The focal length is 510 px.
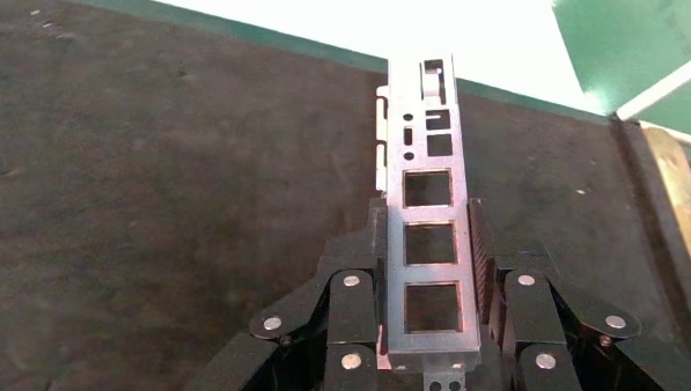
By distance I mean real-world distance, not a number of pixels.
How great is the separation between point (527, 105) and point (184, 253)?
7.93 inches

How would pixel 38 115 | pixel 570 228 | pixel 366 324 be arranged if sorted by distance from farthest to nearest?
1. pixel 570 228
2. pixel 38 115
3. pixel 366 324

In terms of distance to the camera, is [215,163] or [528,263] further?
[215,163]

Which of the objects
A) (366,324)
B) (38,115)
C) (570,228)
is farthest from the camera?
(570,228)

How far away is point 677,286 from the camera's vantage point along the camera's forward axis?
0.893 ft

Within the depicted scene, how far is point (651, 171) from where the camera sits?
30.4 centimetres

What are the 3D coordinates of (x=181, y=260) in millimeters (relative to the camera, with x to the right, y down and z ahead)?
(-50, 20, 160)

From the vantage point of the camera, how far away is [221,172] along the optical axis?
7.00 inches

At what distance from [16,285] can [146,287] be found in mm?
31

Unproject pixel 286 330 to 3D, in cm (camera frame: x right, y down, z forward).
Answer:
(-1.2, 2.8, 10.6)

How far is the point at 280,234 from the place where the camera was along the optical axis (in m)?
0.178

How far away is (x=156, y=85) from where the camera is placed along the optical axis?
0.181 metres

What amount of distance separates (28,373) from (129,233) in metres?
0.044

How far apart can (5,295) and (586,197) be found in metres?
0.257

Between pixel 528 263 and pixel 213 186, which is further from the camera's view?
pixel 213 186

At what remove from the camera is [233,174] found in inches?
7.07

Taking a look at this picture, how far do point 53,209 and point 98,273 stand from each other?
2.2 centimetres

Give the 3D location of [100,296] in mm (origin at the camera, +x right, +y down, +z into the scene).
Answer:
(-68, 28, 146)

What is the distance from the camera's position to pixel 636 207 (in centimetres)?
28.4

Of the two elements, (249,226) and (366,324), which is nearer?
(366,324)

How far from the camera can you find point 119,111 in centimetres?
17.1

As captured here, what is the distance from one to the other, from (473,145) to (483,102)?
0.097 feet

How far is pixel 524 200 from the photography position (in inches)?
9.61
